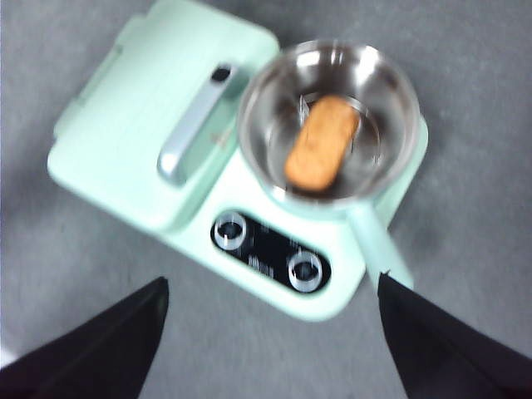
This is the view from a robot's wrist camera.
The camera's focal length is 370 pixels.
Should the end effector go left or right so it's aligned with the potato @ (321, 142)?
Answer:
right
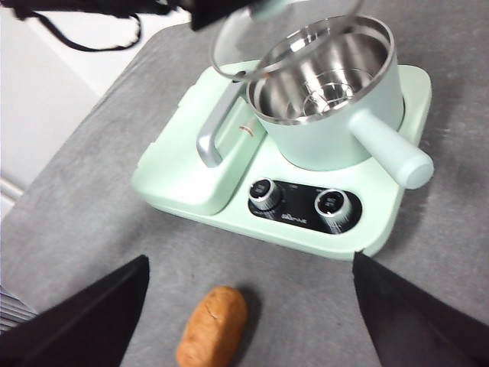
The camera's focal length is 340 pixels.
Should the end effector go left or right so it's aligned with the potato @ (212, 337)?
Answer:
left
